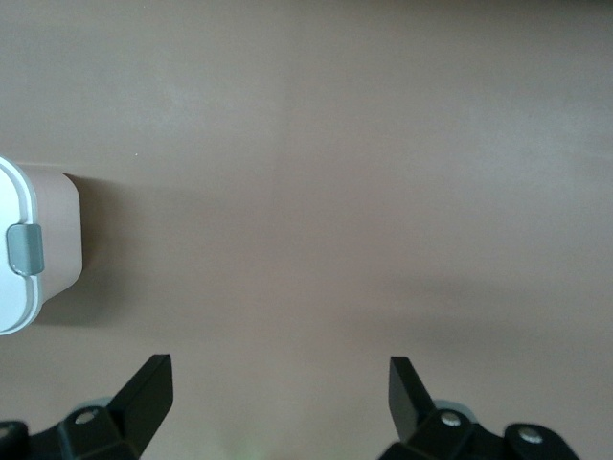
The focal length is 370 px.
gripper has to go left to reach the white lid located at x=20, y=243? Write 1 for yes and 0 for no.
1
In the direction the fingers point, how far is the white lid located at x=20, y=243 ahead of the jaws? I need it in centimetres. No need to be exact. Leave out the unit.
29
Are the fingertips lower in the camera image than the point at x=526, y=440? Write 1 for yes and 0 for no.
0
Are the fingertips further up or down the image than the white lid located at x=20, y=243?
down
